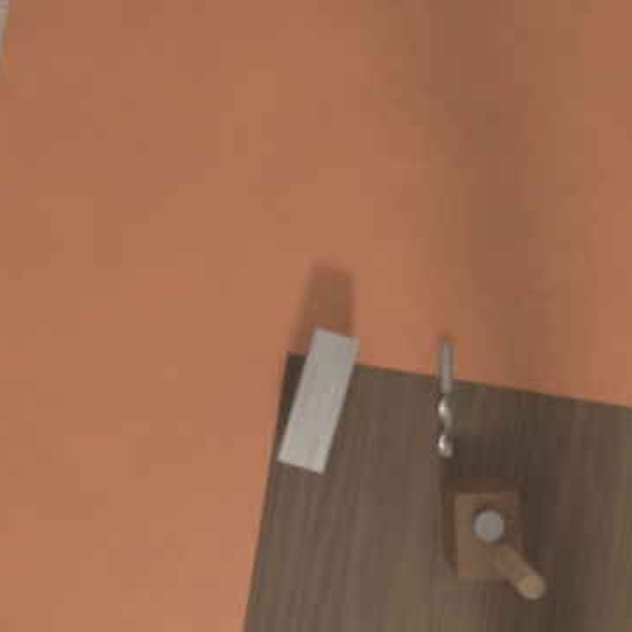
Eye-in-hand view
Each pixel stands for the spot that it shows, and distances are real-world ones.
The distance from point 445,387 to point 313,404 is 114mm.
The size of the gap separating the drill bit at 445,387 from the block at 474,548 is 20mm.
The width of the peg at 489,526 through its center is 20mm.
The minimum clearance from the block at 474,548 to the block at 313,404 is 95mm.
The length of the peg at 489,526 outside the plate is 9mm.
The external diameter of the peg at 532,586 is 15mm.
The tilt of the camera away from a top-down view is 2 deg.
